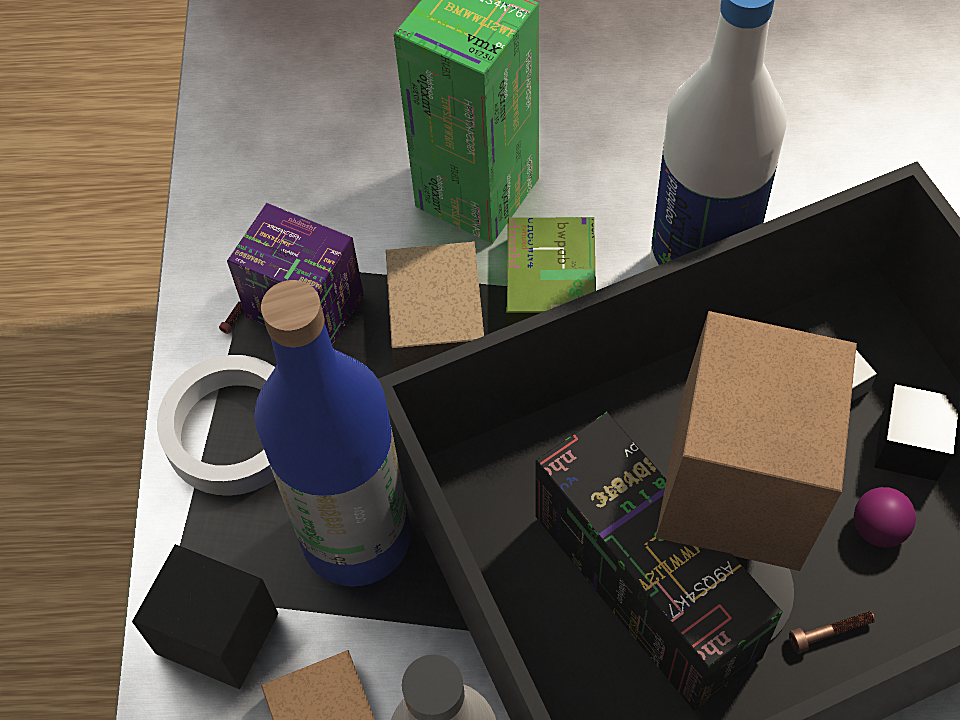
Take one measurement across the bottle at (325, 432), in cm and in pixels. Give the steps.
True size ≈ 7.3 cm
Opposite edges: (263, 445), (389, 419)
Size in the image = √((389 − 263)² + (445 − 419)²) = 129 px
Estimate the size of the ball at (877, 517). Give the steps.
True size ≈ 3.9 cm
Opposite edges: (854, 517), (915, 517)
Size in the image = 915 − 854 = 61 px
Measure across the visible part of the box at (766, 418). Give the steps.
True size ≈ 14.0 cm
Opposite edges: (737, 556), (786, 328)
Size in the image = √((786 − 737)² + (556 − 328)²) = 233 px
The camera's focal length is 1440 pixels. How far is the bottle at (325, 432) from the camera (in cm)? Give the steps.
Depth = focal length × true size / size in the image = 1440 × 7.3 / 129 = 81.5 cm
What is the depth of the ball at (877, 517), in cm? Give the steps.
Depth = focal length × true size / size in the image = 1440 × 3.9 / 61 = 92.1 cm
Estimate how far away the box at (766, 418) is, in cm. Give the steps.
Depth = focal length × true size / size in the image = 1440 × 14.0 / 233 = 86.5 cm
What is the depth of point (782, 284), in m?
1.03
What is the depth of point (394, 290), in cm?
104.8
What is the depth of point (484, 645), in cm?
90.1
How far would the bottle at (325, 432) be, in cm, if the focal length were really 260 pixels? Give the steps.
Depth = focal length × true size / size in the image = 260 × 7.3 / 129 = 14.7 cm
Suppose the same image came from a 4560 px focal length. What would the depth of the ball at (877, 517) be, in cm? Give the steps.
Depth = focal length × true size / size in the image = 4560 × 3.9 / 61 = 291.5 cm
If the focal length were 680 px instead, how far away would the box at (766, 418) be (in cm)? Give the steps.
Depth = focal length × true size / size in the image = 680 × 14.0 / 233 = 40.9 cm
